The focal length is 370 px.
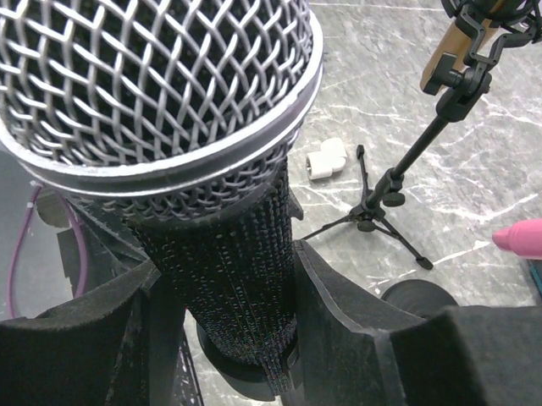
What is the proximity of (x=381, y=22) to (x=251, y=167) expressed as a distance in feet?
2.279

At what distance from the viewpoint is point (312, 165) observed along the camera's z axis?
0.517 m

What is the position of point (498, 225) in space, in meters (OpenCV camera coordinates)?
(0.321, 0.032, 0.531)

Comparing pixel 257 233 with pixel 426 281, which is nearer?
pixel 257 233

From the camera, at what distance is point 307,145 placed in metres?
0.563

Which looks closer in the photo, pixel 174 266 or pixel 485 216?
pixel 174 266

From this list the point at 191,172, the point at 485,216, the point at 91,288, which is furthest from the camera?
the point at 485,216

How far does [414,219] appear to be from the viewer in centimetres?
52.9

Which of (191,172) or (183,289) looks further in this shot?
(183,289)

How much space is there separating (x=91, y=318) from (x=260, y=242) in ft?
0.123

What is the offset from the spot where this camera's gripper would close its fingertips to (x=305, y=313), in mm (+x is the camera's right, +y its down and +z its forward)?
(22, 14, -40)

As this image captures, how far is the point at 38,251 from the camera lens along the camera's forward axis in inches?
19.17

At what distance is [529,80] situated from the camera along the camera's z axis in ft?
2.029

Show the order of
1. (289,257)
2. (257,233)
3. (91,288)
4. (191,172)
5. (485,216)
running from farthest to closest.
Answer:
(485,216) → (91,288) → (289,257) → (257,233) → (191,172)

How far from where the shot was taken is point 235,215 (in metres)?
0.071

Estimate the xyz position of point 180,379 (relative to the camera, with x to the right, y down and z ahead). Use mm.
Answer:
(-111, 217, 446)

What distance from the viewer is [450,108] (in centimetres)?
25.4

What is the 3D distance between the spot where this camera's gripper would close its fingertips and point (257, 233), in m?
0.070

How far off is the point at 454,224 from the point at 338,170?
18.0 centimetres

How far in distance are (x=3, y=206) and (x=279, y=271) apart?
0.560m

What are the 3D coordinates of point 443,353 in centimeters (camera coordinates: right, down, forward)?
(1.7, 1.5, 3.7)

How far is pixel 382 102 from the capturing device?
594 mm

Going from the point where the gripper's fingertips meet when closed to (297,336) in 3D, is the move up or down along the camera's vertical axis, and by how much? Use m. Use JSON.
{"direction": "down", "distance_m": 0.032}

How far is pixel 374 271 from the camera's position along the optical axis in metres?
0.501

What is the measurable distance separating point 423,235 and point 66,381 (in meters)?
0.526

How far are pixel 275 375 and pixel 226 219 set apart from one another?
0.110 m

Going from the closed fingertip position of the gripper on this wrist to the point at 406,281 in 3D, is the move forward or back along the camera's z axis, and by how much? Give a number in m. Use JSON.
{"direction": "forward", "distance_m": 0.341}
